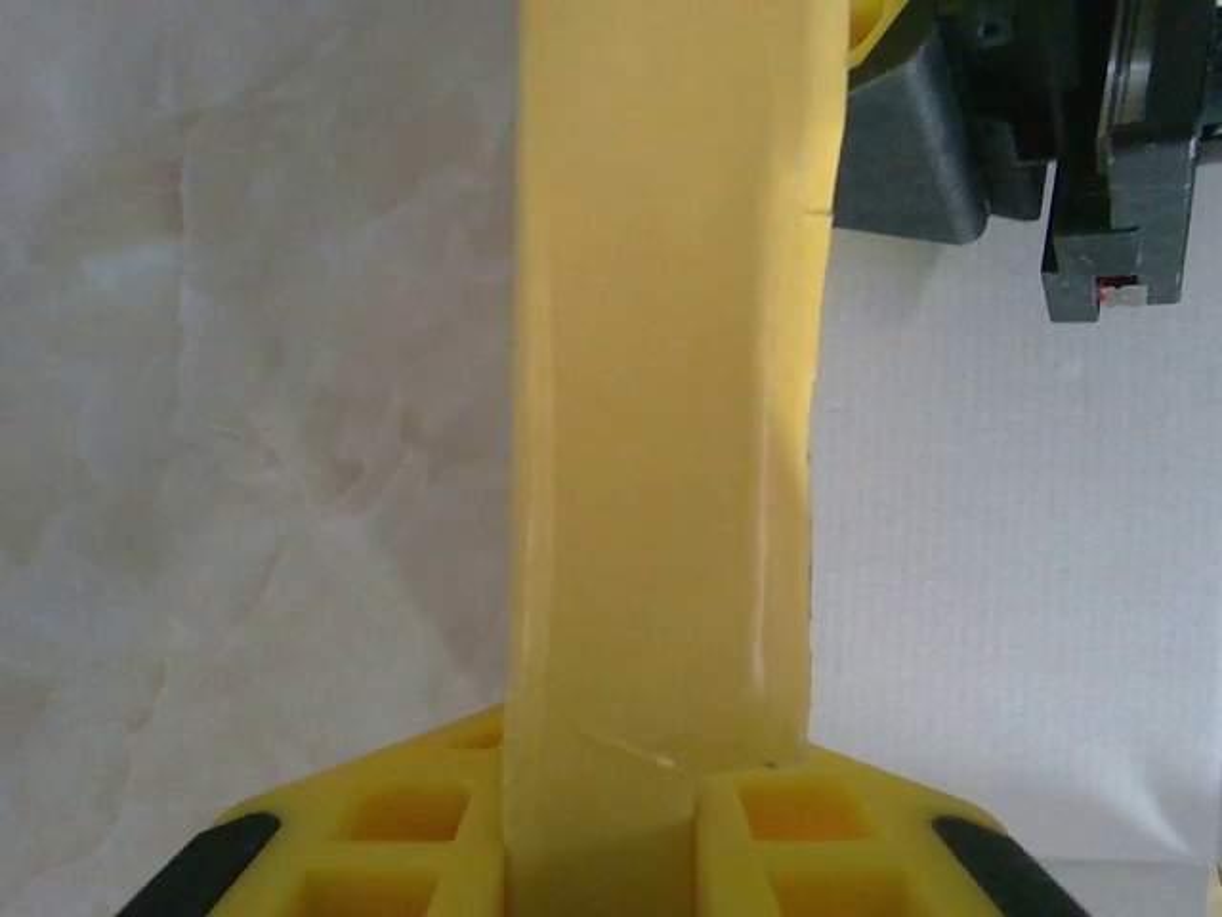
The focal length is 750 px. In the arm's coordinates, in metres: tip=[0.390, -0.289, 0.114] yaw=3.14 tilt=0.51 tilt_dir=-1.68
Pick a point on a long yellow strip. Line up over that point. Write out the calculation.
Long yellow strip: at (680, 128)
Going straight down, the gripper lands at: (604, 739)
Offset right in the image ≈ 0.004 m
Offset up in the image ≈ 0.060 m
Image right, in the arm's axes = (cos(yaw), sin(yaw)) = (cos(3.14), sin(3.14)) = (-1.000, 0.002)
Image up, in the arm's axes = (-sin(yaw), cos(yaw)) = (-0.002, -1.000)
Move = offset right · image right + offset up · image up = 0.004 · (-1.000, 0.002) + 0.060 · (-0.002, -1.000) = (-0.004, -0.060) m
Target = tip + move = (0.390, -0.289) + (-0.004, -0.060) = (0.386, -0.349) m
Length of the move = √((-0.004)² + (-0.060)²) = 0.060 m
Lined up already (within 0.02 m)? 0.060 ≥ 0.02, so no
